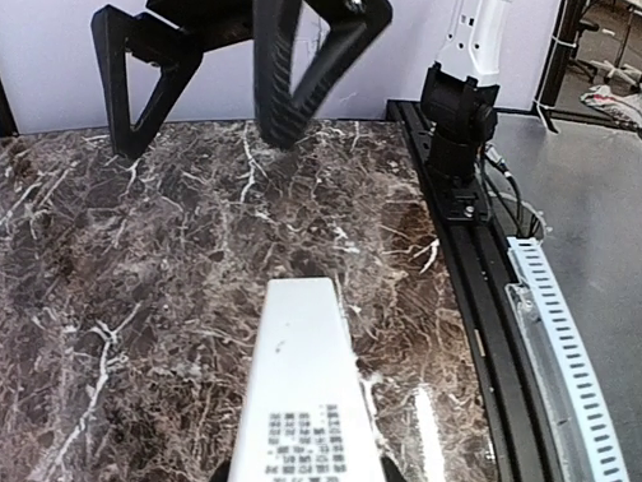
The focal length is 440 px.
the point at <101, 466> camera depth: 279 millimeters
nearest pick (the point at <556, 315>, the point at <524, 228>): the point at <556, 315>
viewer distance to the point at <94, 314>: 382 millimeters
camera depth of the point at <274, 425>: 84 millimeters
